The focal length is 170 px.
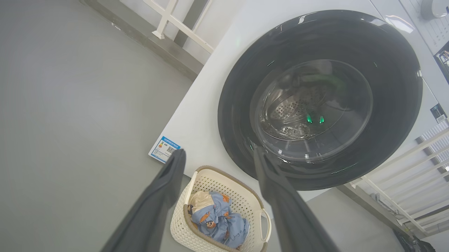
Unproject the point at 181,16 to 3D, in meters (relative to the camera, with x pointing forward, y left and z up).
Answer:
(1.098, 0.267, 0.668)

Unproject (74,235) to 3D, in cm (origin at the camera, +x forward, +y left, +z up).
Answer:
(37.0, 32.6, -25.2)

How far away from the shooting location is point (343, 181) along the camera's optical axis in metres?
0.507

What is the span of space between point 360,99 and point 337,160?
0.606ft

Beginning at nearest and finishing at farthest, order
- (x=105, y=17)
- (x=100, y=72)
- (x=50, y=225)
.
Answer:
1. (x=50, y=225)
2. (x=100, y=72)
3. (x=105, y=17)

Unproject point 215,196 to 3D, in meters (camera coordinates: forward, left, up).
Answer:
(0.564, 0.023, -0.242)

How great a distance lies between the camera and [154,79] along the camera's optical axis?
977 millimetres

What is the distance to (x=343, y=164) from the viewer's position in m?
0.500

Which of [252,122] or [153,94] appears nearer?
[252,122]

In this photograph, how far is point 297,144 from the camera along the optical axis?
0.559 meters

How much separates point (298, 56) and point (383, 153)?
13.70 inches

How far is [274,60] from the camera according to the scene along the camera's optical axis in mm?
394

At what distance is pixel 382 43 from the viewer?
1.169 feet

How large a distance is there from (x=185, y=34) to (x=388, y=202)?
7.944ft

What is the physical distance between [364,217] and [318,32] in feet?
5.935

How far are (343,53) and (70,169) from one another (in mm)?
732

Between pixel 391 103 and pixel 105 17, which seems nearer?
pixel 391 103

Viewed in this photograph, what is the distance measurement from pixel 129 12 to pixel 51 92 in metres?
0.891

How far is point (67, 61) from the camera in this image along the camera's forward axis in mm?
688

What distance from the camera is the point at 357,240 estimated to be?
1.116m

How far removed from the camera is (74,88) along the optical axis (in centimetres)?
62.7

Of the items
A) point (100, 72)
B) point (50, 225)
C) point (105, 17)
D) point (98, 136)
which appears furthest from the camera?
point (105, 17)

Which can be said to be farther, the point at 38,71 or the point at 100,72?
the point at 100,72
